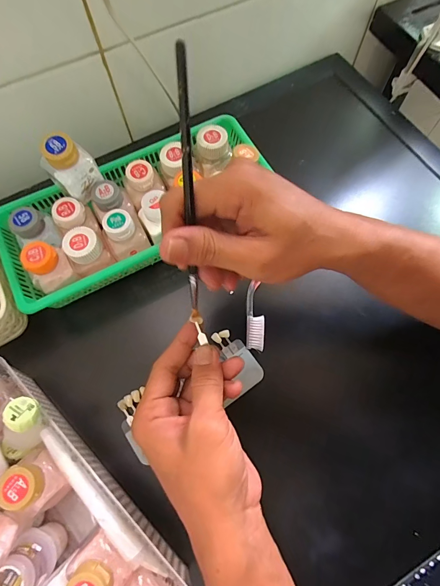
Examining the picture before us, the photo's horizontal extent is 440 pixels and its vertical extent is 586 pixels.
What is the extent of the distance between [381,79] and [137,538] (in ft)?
2.545

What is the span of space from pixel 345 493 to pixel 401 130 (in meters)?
0.459

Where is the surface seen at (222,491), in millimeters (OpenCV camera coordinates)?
(2, 126, 208)

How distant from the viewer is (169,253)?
19.3cm

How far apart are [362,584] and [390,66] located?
73.6cm

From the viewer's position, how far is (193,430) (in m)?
0.216

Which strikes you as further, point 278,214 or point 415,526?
point 415,526

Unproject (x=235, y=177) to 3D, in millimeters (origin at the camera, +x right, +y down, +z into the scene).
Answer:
(9, -70, 197)

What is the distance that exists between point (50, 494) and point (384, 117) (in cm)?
59.0

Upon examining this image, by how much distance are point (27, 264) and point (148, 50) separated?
282mm

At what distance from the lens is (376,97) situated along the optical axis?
47.2 cm

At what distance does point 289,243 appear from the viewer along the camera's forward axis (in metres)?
0.208

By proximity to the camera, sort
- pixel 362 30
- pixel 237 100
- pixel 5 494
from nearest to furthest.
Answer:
pixel 5 494 < pixel 237 100 < pixel 362 30

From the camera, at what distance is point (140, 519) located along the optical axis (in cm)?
29.0

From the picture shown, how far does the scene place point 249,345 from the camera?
0.350 metres

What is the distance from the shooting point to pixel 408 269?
246 millimetres

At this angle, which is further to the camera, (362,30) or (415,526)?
(362,30)

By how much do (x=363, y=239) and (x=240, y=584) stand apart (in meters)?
0.239

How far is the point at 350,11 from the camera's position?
0.488 m

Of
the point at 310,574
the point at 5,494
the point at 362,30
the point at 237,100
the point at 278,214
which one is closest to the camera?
the point at 278,214

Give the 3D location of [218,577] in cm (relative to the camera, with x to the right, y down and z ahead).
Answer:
(-0.1, 17.7, 20.3)

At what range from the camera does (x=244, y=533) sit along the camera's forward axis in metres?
0.214
